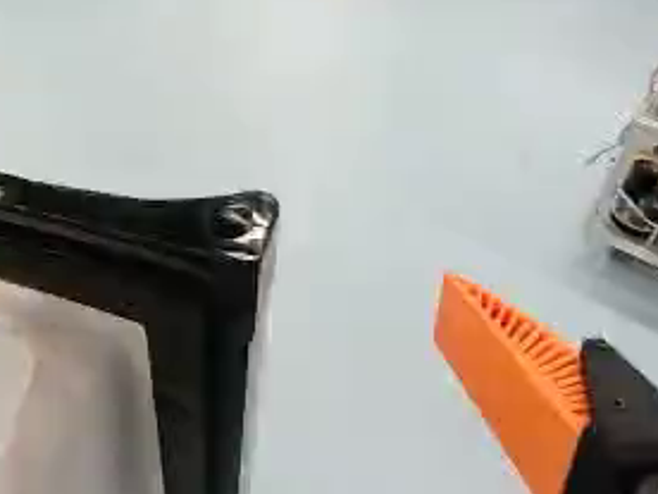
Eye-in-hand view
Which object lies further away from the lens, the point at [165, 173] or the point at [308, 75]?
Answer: point at [308, 75]
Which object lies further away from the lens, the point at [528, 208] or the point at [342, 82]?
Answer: point at [342, 82]
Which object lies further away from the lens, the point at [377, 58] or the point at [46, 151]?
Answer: point at [377, 58]
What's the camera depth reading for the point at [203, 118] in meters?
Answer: 1.66
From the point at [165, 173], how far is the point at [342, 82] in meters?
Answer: 0.75
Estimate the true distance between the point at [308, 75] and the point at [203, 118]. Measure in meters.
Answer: 0.45
